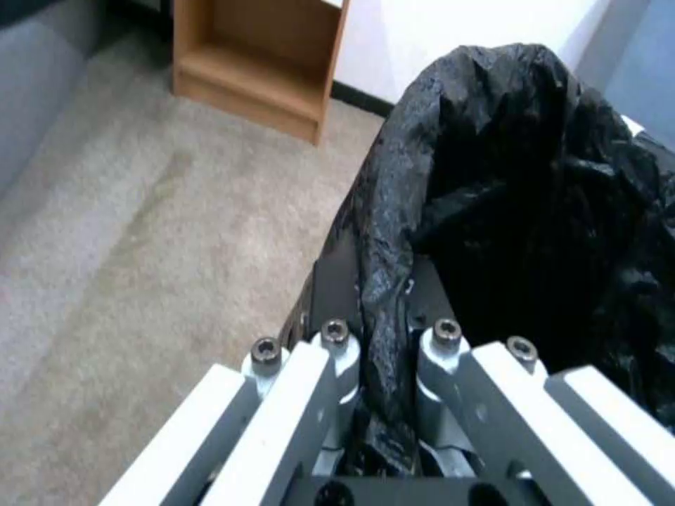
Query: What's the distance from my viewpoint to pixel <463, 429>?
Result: 3.1 in
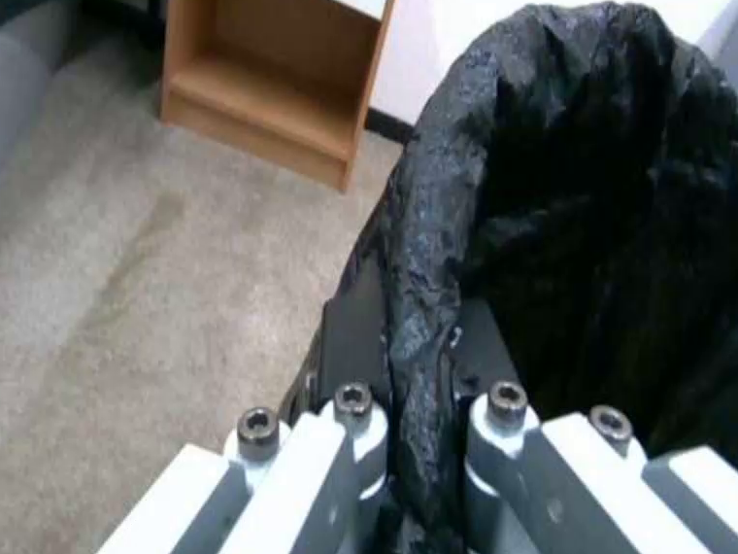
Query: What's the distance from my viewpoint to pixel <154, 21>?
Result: 46.5 in
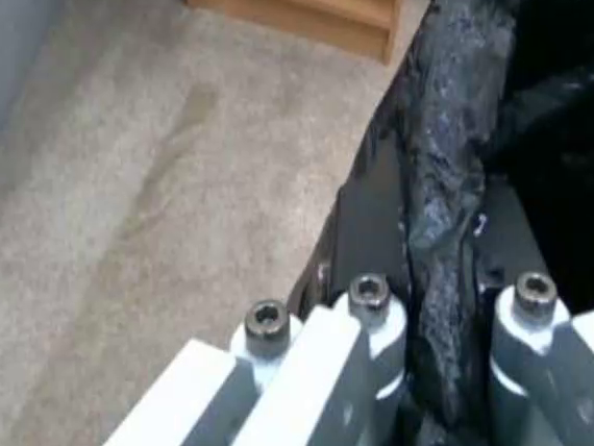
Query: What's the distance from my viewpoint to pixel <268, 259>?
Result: 25.1 in
